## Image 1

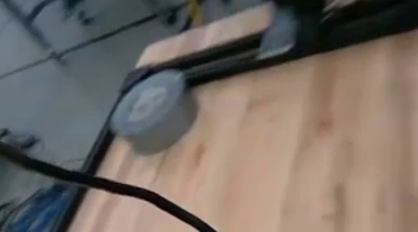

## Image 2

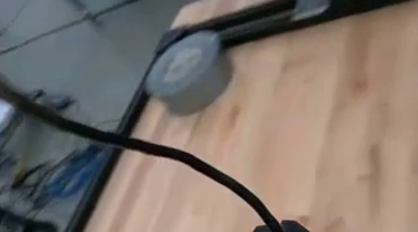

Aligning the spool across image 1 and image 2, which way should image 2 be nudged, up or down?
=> down
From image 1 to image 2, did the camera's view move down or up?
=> down
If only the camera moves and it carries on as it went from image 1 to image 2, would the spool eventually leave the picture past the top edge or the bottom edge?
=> the top edge
